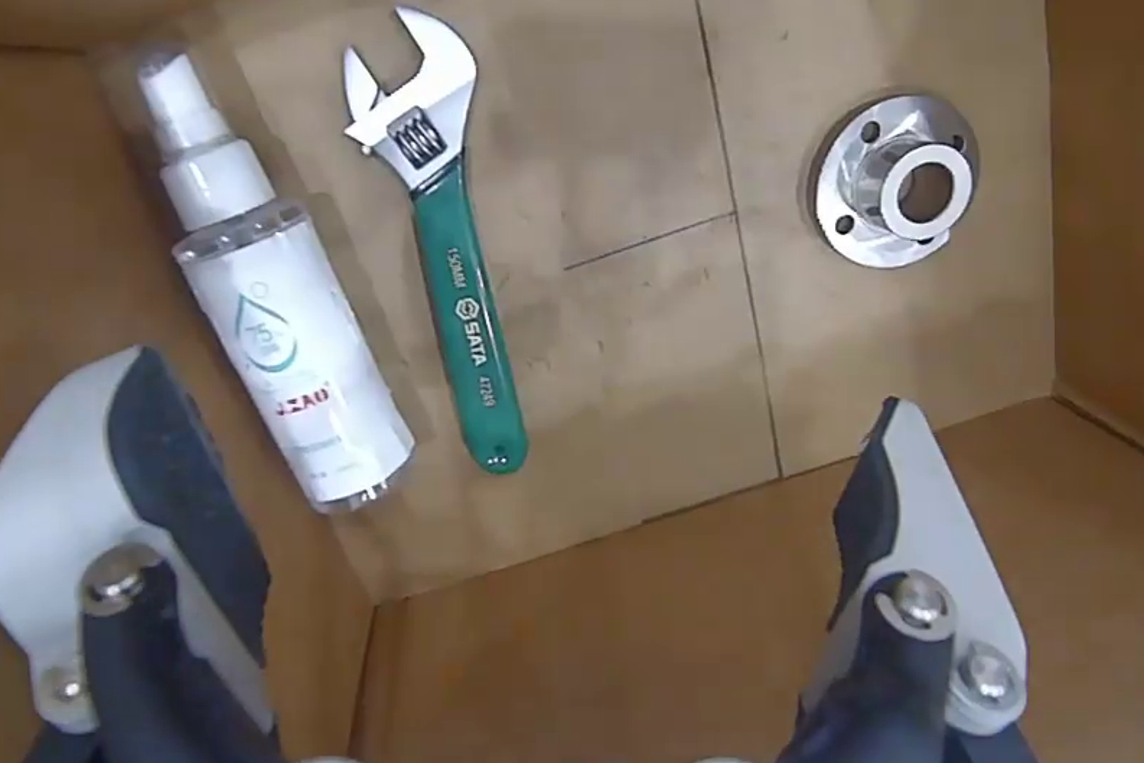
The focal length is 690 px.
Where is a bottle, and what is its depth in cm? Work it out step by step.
Position in the image: (253, 260)
Endpoints: (140, 55), (382, 493)
Size in pixels = √((382 − 140)² + (493 − 55)²) = 500 px
Actual size ≈ 15.0 cm
Distance from the camera = focal length × actual size / size in pixels = 690 × 15.0 / 500 = 20.7 cm
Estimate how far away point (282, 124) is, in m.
0.213
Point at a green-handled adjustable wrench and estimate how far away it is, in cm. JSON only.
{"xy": [414, 127], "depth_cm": 21.2}
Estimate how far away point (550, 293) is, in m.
0.241
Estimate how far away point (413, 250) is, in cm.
23.1
